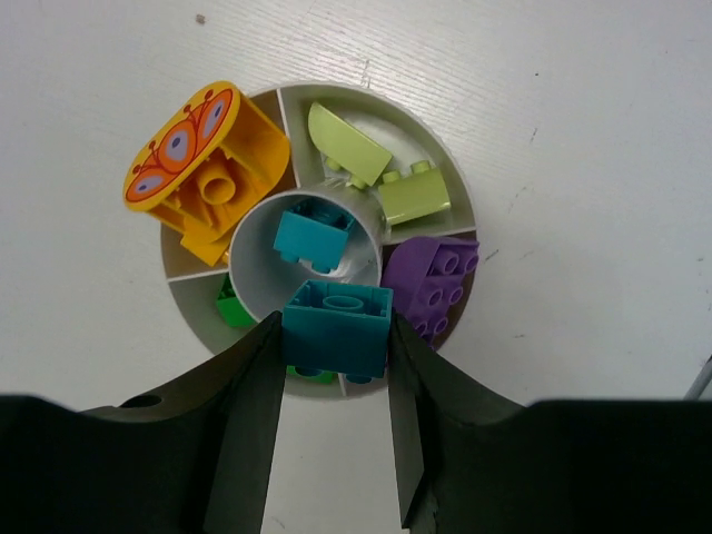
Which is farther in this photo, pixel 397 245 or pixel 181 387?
pixel 397 245

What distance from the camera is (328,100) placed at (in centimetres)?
21.9

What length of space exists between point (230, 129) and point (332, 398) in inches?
5.28

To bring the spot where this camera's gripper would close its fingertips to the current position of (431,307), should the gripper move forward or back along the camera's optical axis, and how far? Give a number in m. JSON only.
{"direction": "forward", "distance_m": 0.032}

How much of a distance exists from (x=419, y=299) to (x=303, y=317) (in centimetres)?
6.7

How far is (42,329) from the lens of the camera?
0.329m

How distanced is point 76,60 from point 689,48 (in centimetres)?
37.1

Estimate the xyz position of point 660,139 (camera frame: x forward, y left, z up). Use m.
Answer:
(0.260, -0.183, 0.081)

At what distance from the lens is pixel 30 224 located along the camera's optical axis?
0.308m

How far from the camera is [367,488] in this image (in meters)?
0.340

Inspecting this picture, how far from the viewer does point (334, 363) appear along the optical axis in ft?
0.423

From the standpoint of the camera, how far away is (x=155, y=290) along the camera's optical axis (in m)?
0.313

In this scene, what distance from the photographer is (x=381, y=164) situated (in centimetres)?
22.3

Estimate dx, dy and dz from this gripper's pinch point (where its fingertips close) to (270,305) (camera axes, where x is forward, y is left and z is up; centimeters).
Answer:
(4.7, 3.2, 0.2)

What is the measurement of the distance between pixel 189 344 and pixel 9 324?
0.472 ft

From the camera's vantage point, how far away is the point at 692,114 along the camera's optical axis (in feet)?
0.836

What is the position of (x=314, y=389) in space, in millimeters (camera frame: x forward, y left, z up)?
(223, 22, -59)

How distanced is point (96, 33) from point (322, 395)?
26.3 cm

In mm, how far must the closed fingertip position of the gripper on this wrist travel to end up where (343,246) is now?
58

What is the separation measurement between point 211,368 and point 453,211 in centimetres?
14.4

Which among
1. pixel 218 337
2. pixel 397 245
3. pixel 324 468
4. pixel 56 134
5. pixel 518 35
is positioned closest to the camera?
pixel 397 245

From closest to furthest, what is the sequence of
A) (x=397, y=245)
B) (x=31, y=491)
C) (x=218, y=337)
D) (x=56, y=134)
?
(x=31, y=491), (x=397, y=245), (x=218, y=337), (x=56, y=134)

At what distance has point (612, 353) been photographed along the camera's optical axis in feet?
0.971

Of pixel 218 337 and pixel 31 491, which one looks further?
pixel 218 337

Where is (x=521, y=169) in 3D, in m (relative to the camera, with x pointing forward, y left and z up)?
(0.270, -0.103, 0.065)

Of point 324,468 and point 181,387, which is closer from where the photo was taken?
point 181,387

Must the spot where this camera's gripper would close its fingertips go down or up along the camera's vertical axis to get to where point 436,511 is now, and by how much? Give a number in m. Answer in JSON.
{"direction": "down", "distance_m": 0.021}
